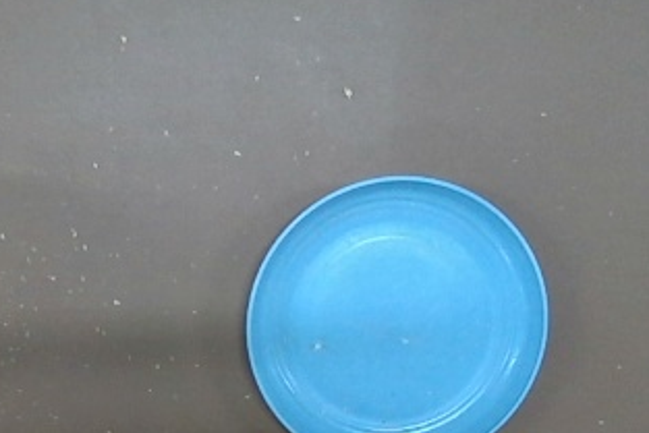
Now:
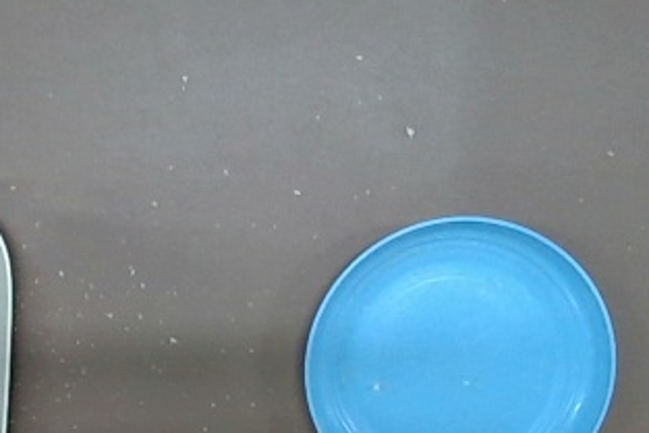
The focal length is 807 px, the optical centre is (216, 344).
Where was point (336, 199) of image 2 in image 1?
[277, 160]
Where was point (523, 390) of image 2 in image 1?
[460, 347]
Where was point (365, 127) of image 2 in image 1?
[304, 88]
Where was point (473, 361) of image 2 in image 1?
[412, 319]
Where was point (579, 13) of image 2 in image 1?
out of view
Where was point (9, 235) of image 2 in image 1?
out of view
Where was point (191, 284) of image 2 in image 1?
[134, 246]
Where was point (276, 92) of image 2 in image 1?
[216, 52]
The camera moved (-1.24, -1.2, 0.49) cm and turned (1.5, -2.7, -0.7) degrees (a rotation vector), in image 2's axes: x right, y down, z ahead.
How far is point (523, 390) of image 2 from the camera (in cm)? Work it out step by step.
In image 1: (460, 347)
Lens distortion: small
With the camera's turn undone = (460, 347) rotated by (-1.5, 2.7, 0.7) degrees = (502, 372)
Shift in x = 502 - 523 = -21 px
Pixels from centre = 502 - 216 = 286 px
Depth = (focal length · move right - pixels from centre · move ahead) / shift = (807 · (-1.24) - 286 · 0.49) / (-21) = (-1000.68 - 140.14) / (-21) = -1140.82 / (-21) = 54.3 cm
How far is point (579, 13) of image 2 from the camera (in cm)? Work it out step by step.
In image 1: out of view, so can't triangulate
Estimated depth ≈ 50.1 cm
